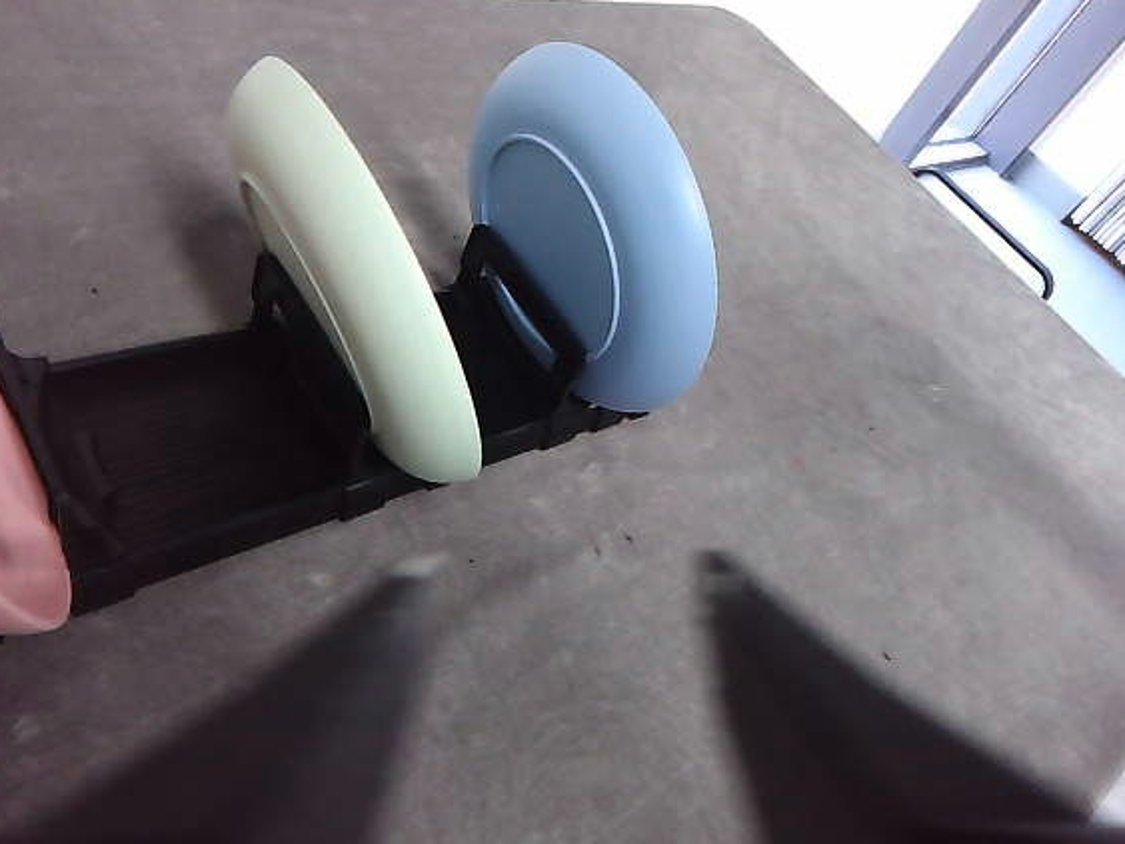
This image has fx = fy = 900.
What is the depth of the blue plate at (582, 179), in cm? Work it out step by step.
True span ≈ 18.1 cm
Edges: (511, 65), (693, 382)
Span in the image = √((693 - 511)² + (382 - 65)²) = 366 px
Depth = focal length · true span / span in the image = 900 · 18.1 / 366 = 44.5 cm
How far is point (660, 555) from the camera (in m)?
0.51
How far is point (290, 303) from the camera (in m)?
0.42
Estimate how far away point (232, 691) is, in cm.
37.0
